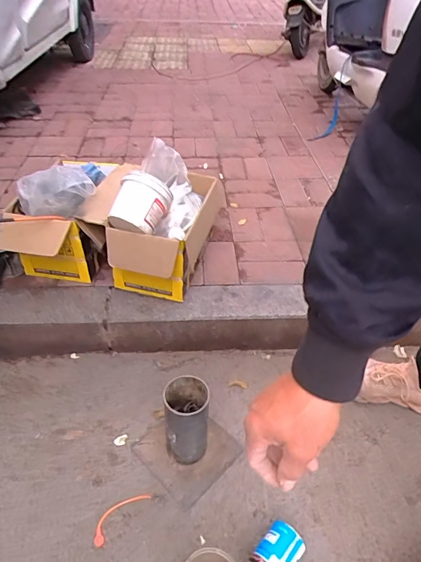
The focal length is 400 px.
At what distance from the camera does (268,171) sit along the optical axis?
159.0cm

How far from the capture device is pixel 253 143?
1762 mm

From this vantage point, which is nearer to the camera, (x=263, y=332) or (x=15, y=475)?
(x=15, y=475)

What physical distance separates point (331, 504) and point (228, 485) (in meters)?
0.207

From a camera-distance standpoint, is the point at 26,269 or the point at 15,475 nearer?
the point at 15,475

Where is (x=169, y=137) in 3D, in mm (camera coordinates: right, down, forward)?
(-182, -630, 1733)

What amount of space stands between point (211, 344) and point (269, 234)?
41.4 centimetres

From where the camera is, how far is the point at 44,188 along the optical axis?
0.899m

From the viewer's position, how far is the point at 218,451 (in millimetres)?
862

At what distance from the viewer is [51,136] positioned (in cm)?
163.2

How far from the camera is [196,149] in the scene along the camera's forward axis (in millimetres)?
1686

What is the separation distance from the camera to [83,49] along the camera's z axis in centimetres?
221.9

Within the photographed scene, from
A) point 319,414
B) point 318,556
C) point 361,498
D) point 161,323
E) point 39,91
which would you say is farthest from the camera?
point 39,91

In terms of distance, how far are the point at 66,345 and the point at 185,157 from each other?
95.8 centimetres

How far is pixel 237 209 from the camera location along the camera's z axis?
1.355 m

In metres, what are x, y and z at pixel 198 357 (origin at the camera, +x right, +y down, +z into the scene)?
(-0.033, 0.204, 1.061)

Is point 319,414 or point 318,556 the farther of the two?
point 318,556

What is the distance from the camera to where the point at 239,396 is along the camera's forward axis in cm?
97.4

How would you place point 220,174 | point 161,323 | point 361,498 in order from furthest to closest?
1. point 220,174
2. point 161,323
3. point 361,498

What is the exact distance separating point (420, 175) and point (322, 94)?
2.313 meters

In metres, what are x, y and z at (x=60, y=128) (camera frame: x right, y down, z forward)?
(-0.638, -0.646, 1.678)

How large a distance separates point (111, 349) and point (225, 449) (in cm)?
39.1

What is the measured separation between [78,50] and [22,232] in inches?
68.67
